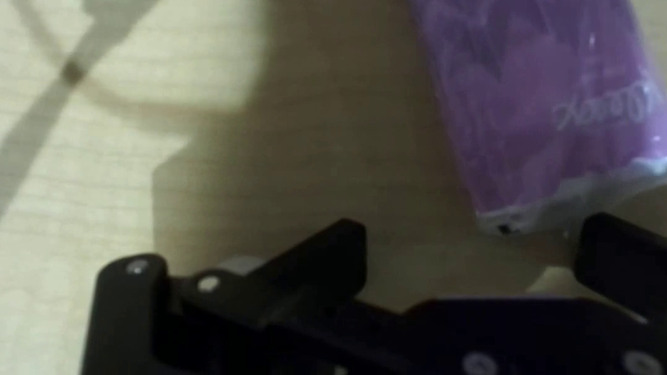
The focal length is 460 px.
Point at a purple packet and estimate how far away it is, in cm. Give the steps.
Pixel: (564, 128)
Edges: (435, 88), (637, 26)
Size in pixels = √((637 − 435)² + (88 − 26)²) = 211 px
True size ≈ 5.2 cm
Distance from the camera = focal length × true size ÷ size in pixels = 460 × 5.2 ÷ 211 = 11.3 cm
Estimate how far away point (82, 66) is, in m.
0.130
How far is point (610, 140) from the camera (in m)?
0.112
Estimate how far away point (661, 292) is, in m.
0.089
